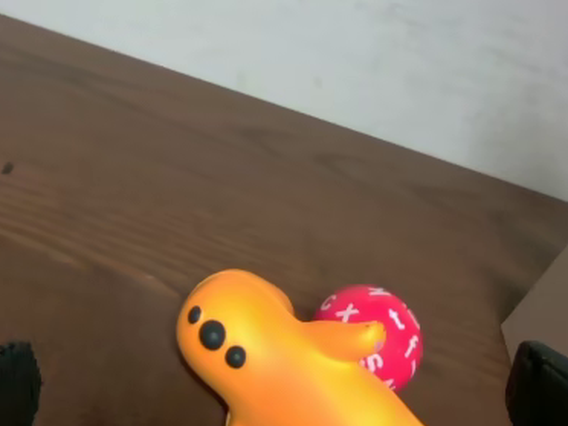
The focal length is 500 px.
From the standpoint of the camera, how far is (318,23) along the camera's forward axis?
0.542 metres

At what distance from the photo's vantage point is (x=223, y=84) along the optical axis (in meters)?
0.592

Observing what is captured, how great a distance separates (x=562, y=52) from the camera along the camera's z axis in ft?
1.785

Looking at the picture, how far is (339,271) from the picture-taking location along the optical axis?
0.389 meters

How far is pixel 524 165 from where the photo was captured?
0.628 meters

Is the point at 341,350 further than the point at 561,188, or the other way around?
the point at 561,188

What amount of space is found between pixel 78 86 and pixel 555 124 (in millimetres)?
539

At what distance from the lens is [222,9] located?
0.541 meters

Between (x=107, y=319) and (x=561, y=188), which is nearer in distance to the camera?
(x=107, y=319)

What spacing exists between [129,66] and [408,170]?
34.4cm

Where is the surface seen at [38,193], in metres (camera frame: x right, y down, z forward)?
(-0.176, -0.014, 0.347)

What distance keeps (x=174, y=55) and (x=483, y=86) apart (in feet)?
1.181

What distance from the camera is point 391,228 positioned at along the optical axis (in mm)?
463

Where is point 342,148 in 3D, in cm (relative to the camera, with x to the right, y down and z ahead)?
(6.6, -7.3, 56.4)

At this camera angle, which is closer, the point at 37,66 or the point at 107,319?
the point at 107,319

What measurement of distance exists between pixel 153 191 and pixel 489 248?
0.325 meters

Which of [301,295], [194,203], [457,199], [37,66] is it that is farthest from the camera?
[457,199]

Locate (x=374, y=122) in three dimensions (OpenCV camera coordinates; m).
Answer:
(0.110, -0.110, 0.607)

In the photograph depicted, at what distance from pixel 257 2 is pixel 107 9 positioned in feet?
0.568

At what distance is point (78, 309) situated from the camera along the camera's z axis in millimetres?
283

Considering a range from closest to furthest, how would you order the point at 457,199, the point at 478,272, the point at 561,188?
the point at 478,272 < the point at 457,199 < the point at 561,188

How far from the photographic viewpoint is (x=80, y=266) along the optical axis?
0.307 m

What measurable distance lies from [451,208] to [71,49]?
45.5 centimetres
